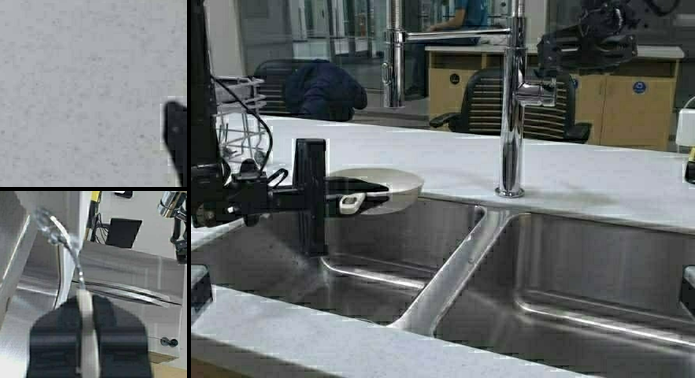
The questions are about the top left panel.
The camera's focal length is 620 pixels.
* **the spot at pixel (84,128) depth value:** 17.4 inches
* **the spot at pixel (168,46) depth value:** 19.4 inches
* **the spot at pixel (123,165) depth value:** 16.8 inches
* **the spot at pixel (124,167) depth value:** 16.8 inches
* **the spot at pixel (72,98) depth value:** 18.0 inches
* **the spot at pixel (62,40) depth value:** 19.3 inches
